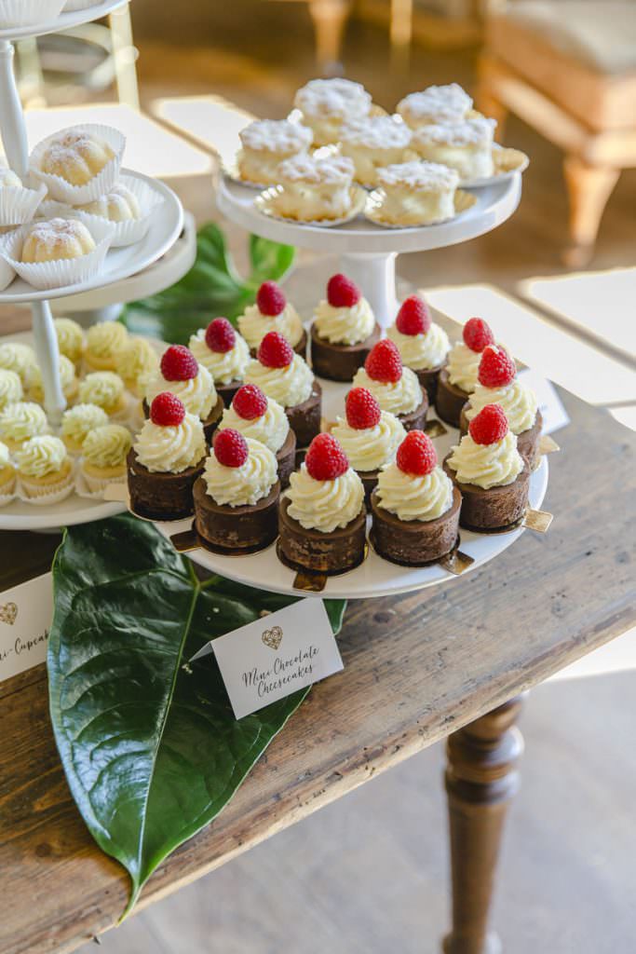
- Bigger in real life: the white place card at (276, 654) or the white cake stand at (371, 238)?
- the white cake stand
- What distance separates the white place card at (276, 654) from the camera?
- about 107.7 centimetres
